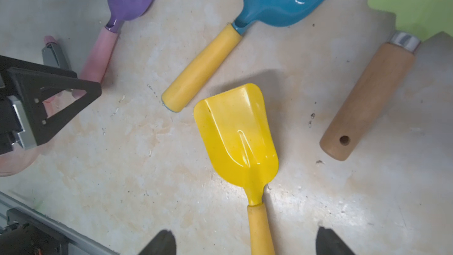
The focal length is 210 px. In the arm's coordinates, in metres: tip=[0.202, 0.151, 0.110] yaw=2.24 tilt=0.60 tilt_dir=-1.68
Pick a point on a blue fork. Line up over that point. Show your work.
Blue fork: at (274, 6)
Where the gripper would land: (296, 167)
Offset right in the picture ≈ -0.019 m
Offset up in the picture ≈ 0.127 m
Picture right, in the arm's axes = (cos(yaw), sin(yaw)) = (cos(2.24), sin(2.24)) = (-0.620, 0.784)
Picture up, in the arm's axes = (-sin(yaw), cos(yaw)) = (-0.784, -0.620)
Move = offset right × picture right + offset up × picture up = -0.019 × (-0.620, 0.784) + 0.127 × (-0.784, -0.620) = (-0.088, -0.094) m
Goal = tip + move = (0.202, 0.151) + (-0.088, -0.094) = (0.114, 0.057) m
Length of the move = √((-0.088)² + (-0.094)²) = 0.129 m
Lined up before moving (within 0.02 m)? 0.129 ≥ 0.02, so no
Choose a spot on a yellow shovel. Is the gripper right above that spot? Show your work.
Yellow shovel: at (230, 115)
Where the gripper would land: (296, 167)
Offset right in the picture ≈ -0.057 m
Offset up in the picture ≈ 0.041 m
Picture right, in the arm's axes = (cos(yaw), sin(yaw)) = (cos(2.24), sin(2.24)) = (-0.620, 0.784)
Picture up, in the arm's axes = (-sin(yaw), cos(yaw)) = (-0.784, -0.620)
Move = offset right × picture right + offset up × picture up = -0.057 × (-0.620, 0.784) + 0.041 × (-0.784, -0.620) = (0.003, -0.070) m
Goal = tip + move = (0.202, 0.151) + (0.003, -0.070) = (0.205, 0.081) m
Length of the move = √(0.003² + (-0.070)²) = 0.070 m
Lined up (within 0.02 m)? 0.070 ≥ 0.02, so no
